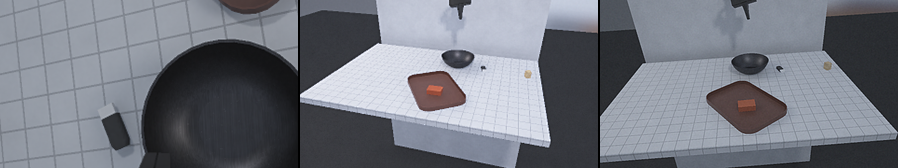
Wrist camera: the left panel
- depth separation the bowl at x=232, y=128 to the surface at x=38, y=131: 9.2 centimetres.
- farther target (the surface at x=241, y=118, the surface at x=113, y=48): The surface at x=113, y=48.
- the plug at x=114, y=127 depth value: 39.0 centimetres.
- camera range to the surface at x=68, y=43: 43.7 centimetres.
